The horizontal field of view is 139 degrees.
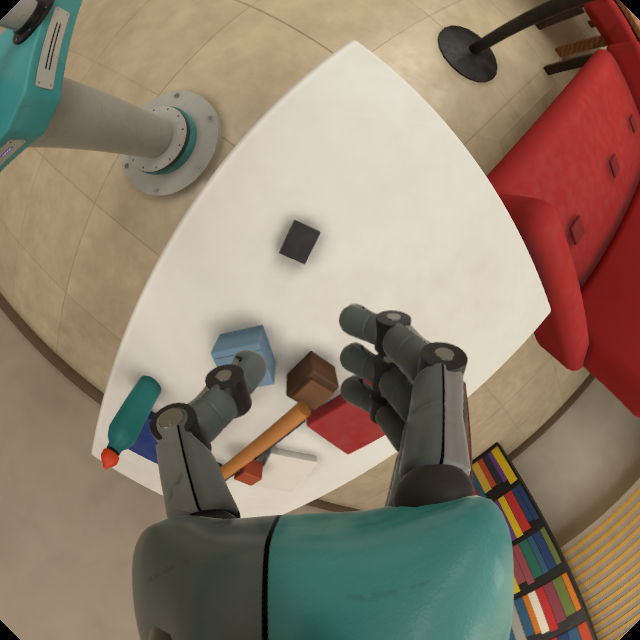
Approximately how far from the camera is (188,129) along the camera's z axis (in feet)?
2.381

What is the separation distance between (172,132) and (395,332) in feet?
3.591

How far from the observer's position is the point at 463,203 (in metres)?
0.357

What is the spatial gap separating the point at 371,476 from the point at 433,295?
2.081 metres

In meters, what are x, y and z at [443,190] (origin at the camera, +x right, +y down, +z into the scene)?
(0.193, -0.202, 0.347)

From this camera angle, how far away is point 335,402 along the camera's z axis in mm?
494

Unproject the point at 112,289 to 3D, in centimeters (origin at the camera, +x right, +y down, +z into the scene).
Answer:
(-109.1, -16.0, 108.5)

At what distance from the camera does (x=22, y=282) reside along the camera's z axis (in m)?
0.955

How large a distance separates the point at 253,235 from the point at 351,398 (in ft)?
1.016

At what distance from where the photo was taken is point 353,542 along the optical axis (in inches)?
1.00

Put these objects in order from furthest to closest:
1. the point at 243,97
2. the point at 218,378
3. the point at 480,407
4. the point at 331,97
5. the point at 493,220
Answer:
the point at 480,407
the point at 243,97
the point at 493,220
the point at 331,97
the point at 218,378

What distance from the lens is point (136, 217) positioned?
0.951 metres

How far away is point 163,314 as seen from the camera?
1.320 ft

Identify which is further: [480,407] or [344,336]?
[480,407]

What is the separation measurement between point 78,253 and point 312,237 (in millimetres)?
1451

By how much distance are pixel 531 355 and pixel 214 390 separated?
218.7cm

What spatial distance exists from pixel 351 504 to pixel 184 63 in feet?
11.473

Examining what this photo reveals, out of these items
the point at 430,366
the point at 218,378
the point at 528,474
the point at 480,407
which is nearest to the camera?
the point at 430,366

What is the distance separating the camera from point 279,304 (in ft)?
1.355

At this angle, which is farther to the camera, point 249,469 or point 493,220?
point 249,469

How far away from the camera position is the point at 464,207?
0.360m

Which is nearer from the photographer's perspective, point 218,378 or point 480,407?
point 218,378

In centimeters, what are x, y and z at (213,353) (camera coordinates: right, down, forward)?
(-16.1, 5.1, 37.5)
